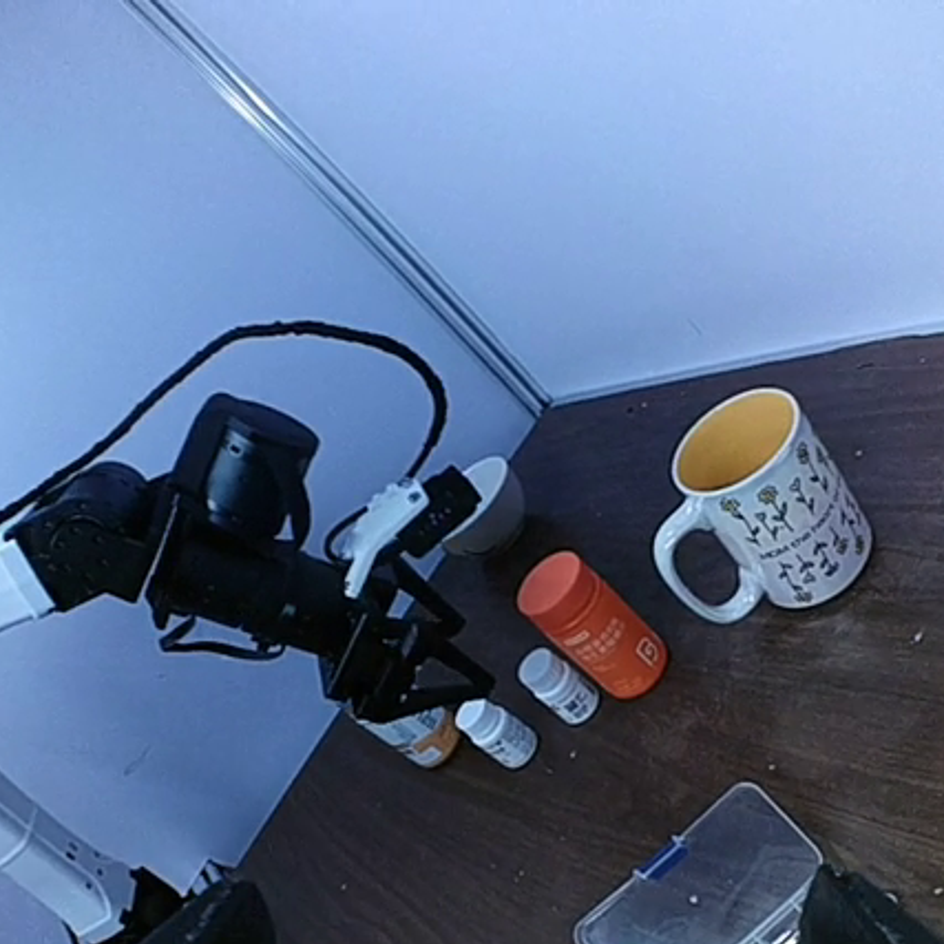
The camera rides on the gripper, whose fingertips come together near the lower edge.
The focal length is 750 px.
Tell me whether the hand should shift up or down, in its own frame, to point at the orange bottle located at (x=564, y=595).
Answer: It's down in the gripper's frame.
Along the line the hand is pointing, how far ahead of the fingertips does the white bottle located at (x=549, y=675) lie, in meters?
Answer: About 0.366 m, forward only.
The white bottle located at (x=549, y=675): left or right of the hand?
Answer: It's right for the white bottle located at (x=549, y=675).
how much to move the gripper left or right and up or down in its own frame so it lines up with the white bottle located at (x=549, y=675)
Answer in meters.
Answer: You'd move 0.015 m right and 0.214 m down.
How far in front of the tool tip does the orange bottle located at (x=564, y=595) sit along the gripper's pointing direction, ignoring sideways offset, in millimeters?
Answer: Roughly 346 mm ahead of the tips.
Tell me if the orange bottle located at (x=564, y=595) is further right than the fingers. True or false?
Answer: True
